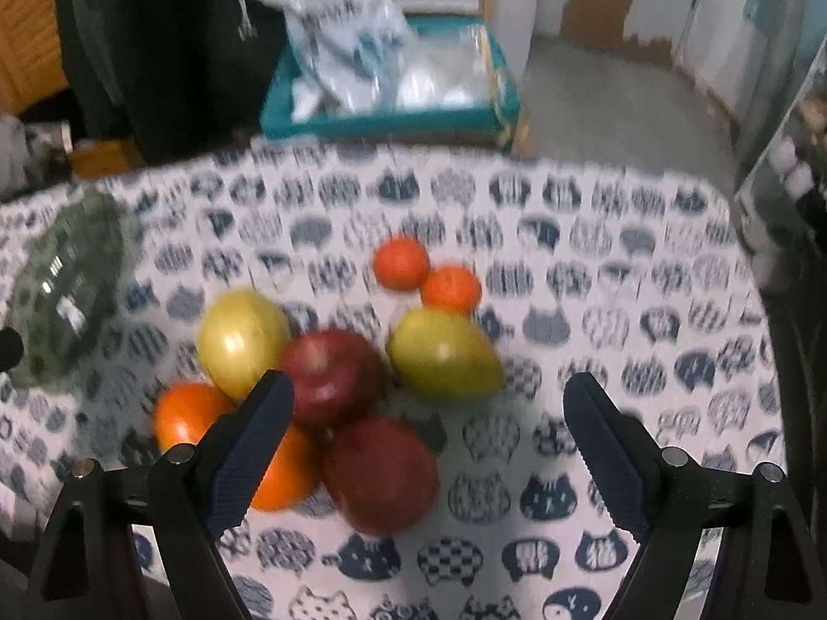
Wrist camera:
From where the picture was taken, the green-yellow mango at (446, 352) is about 23cm away.
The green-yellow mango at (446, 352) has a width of 8cm.
